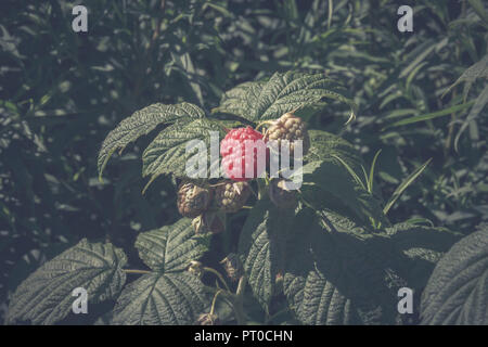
To pick up the green stem located at x=240, y=301, how wide is it across? Tell me briefly.
roughly 3 millimeters

Could you tell me whether the ripe red raspberry located at x=240, y=154 would fit into a gap 38 millimeters wide? Yes or no?
Yes

What is the real-world size of the cluster of berries at its longest? Tell me briefly.
Approximately 62 millimeters.

